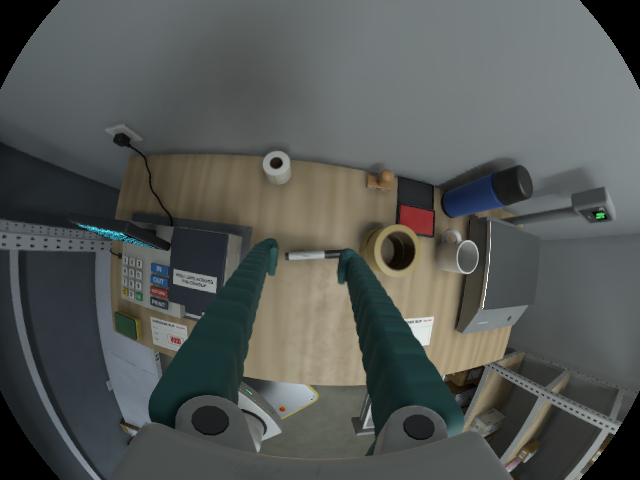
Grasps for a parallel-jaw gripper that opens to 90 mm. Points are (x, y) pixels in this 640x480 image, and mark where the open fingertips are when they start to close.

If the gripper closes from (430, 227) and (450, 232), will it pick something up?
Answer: No

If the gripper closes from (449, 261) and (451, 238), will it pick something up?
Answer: No

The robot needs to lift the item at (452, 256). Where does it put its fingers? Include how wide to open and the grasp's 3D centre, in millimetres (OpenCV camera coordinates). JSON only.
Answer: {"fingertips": [[444, 223], [461, 248]], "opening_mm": 80, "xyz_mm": [322, -9, 446]}

